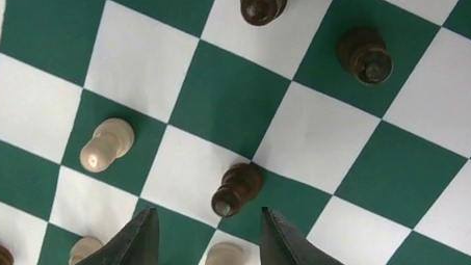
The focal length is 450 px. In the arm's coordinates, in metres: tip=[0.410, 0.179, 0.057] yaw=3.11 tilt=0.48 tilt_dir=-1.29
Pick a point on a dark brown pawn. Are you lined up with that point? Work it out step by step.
Dark brown pawn: at (242, 178)
Spot straight below the gripper: (215, 195)
Gap right in the picture ≈ 0.009 m
Gap up in the picture ≈ 0.000 m
Picture right, in the arm's axes = (cos(yaw), sin(yaw)) = (cos(3.11), sin(3.11)) = (-1.000, 0.032)
Picture up, in the arm's axes = (-sin(yaw), cos(yaw)) = (-0.032, -1.000)
Move = gap right × picture right + gap up × picture up = 0.009 × (-1.000, 0.032) + 0.000 × (-0.032, -1.000) = (-0.009, 0.000) m
Goal = tip + move = (0.410, 0.179) + (-0.009, 0.000) = (0.401, 0.179) m
Distance to move = √((-0.009)² + 0.000²) = 0.009 m
Lined up (within 0.02 m)? 0.009 < 0.02, so yes
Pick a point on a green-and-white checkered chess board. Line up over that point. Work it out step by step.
Green-and-white checkered chess board: at (27, 43)
Spot straight below the gripper: (215, 195)
Gap right in the picture ≈ -0.078 m
Gap up in the picture ≈ 0.050 m
Picture right, in the arm's axes = (cos(yaw), sin(yaw)) = (cos(3.11), sin(3.11)) = (-1.000, 0.032)
Picture up, in the arm's axes = (-sin(yaw), cos(yaw)) = (-0.032, -1.000)
Move = gap right × picture right + gap up × picture up = -0.078 × (-1.000, 0.032) + 0.050 × (-0.032, -1.000) = (0.076, -0.052) m
Goal = tip + move = (0.410, 0.179) + (0.076, -0.052) = (0.486, 0.127) m
Distance to move = √(0.076² + (-0.052)²) = 0.092 m
Lined up already (within 0.02 m)? 0.092 ≥ 0.02, so no
